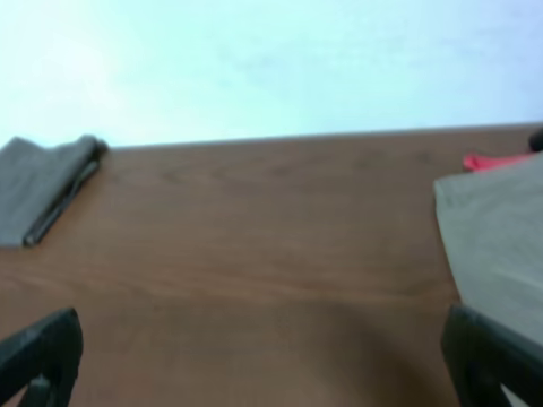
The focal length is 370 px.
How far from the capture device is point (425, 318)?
37.4 cm

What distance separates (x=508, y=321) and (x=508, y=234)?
10.7 centimetres

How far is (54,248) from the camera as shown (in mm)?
543

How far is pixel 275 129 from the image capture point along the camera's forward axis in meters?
0.637

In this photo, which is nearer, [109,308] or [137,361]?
[137,361]

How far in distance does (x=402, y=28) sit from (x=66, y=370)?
551 millimetres

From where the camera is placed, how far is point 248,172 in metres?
0.608

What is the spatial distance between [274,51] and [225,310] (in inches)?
14.84

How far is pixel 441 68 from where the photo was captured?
0.533 m

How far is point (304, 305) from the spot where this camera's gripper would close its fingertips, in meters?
0.323

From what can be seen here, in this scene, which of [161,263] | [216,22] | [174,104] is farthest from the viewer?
[174,104]

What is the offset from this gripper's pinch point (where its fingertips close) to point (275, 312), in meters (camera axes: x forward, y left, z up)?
(0.311, -0.007, -0.086)

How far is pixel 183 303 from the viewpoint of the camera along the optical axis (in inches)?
17.05

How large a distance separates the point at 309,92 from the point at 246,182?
17.5 centimetres

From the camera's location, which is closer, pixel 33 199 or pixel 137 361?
pixel 137 361

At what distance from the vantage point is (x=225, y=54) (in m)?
0.561

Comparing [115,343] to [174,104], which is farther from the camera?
[174,104]

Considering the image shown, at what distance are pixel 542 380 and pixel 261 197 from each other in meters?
0.498

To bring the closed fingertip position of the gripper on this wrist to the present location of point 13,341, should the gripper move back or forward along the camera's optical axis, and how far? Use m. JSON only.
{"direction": "back", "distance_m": 0.020}

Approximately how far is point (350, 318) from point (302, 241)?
0.403 ft

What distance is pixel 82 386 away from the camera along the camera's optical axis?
14.73 inches

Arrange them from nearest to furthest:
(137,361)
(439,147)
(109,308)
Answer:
(137,361)
(109,308)
(439,147)

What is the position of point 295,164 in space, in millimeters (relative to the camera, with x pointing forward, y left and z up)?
(603, -39, 64)

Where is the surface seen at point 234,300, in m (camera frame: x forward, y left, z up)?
(0.426, 0.043, -0.112)

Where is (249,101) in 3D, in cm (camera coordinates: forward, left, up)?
(60.9, 3.7, 17.0)

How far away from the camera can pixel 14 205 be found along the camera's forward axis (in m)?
0.598

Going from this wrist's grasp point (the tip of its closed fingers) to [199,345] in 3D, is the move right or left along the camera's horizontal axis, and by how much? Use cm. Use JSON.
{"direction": "left", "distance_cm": 7.4}
